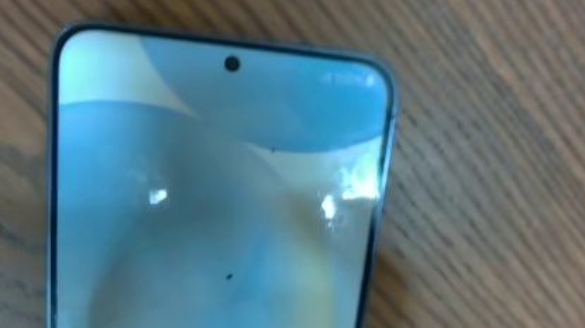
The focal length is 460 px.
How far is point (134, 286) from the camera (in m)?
0.106
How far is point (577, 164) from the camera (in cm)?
12.7
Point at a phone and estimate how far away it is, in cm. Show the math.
Pixel: (220, 134)
Edge pixels: (49, 245), (373, 251)
Size in pixels = sqrt((373 - 49)^2 + (251 - 245)^2) = 324 px
Real size: about 7.5 cm
Distance from the camera = focal length * real size / size in pixels = 460 * 7.5 / 324 = 10.6 cm
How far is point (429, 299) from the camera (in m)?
0.129
